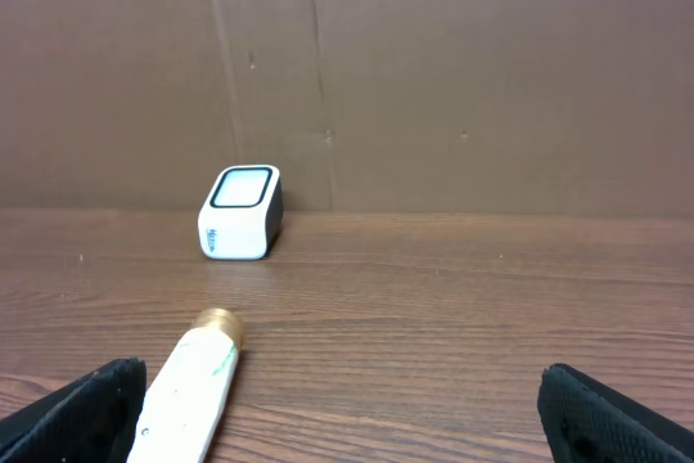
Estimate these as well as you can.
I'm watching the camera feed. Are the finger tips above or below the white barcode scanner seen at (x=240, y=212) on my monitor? below
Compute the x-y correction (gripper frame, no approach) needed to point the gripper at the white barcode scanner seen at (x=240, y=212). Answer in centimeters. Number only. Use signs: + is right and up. [-13.0, -12.7]
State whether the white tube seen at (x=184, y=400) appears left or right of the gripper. left
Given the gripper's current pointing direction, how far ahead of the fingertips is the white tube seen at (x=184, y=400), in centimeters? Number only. 14.1
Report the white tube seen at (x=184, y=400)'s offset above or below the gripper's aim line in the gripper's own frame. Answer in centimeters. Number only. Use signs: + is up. -15.8
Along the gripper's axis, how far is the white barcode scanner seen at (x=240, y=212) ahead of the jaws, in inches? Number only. 16.2
